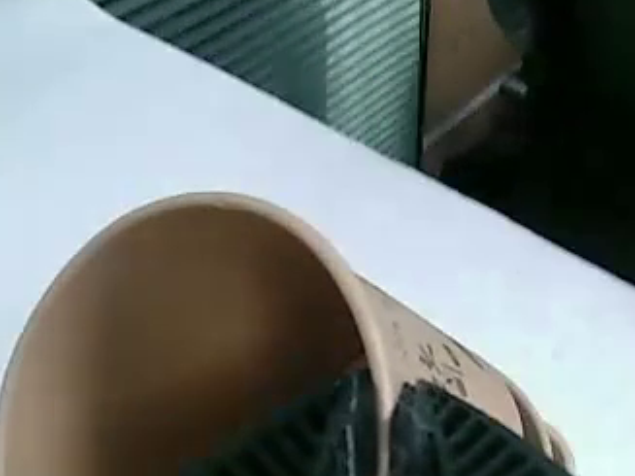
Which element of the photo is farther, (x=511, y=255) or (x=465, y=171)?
(x=465, y=171)

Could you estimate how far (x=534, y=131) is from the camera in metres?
0.776

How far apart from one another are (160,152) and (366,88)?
571 mm

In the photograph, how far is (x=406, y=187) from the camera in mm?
551

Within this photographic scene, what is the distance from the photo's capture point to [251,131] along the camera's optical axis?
0.593 m

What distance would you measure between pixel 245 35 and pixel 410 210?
472 mm

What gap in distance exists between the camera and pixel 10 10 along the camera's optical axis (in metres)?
0.700

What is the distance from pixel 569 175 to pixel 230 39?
386 millimetres

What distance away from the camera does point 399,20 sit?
1089mm

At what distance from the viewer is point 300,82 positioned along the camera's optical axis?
103.3 cm

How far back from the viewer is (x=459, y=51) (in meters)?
1.160

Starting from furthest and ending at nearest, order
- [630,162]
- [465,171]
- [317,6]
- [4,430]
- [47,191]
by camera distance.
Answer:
1. [317,6]
2. [465,171]
3. [630,162]
4. [47,191]
5. [4,430]

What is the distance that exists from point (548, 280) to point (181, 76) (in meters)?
0.302

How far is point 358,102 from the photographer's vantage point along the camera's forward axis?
3.661 ft

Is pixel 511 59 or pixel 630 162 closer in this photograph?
pixel 630 162

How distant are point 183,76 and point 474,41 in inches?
24.78

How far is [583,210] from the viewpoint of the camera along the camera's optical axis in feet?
2.502

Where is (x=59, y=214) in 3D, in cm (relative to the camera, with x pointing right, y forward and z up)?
(-14.9, 54.2, 1.3)

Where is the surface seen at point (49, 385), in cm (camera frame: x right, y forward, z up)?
(-4.9, 17.2, -2.8)

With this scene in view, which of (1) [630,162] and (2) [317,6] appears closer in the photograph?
(1) [630,162]

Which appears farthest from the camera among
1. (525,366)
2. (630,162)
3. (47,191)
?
(630,162)

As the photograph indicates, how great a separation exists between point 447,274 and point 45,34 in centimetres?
36.3

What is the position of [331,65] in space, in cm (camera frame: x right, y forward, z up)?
(1.7, 105.4, 20.4)
